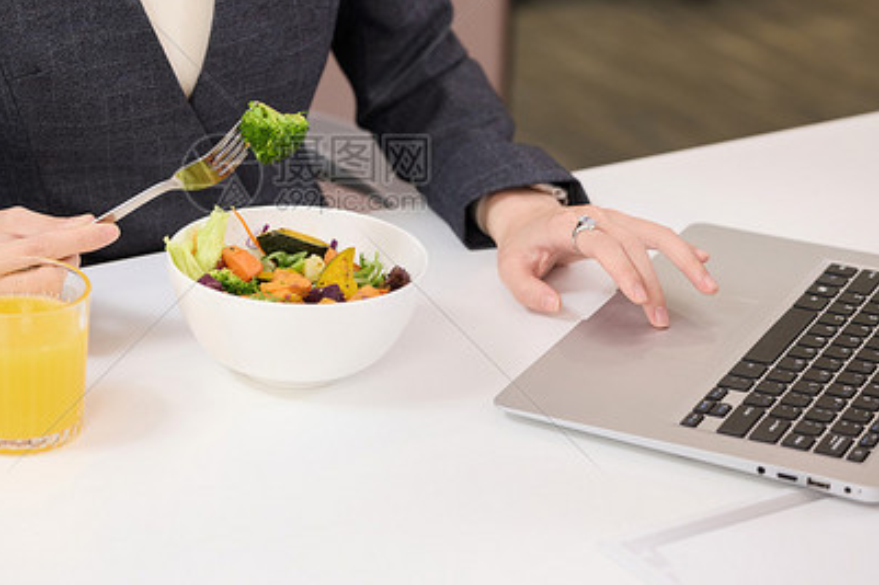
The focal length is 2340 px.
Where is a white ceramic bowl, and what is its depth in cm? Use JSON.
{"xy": [303, 323], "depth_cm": 141.9}
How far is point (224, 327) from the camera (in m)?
1.439
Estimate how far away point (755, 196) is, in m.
1.788
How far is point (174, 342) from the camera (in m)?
1.533
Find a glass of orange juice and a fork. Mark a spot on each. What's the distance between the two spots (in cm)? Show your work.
Glass of orange juice: at (14, 351), depth ≈ 139.3 cm
Fork: at (191, 174), depth ≈ 152.9 cm
Gap across the image ≈ 14.5 cm
Depth gap = 152.9 − 139.3 = 13.6 cm
Distance = √(gap across the image² + depth gap²) = √(14.5² + 13.6²) = 19.9 cm
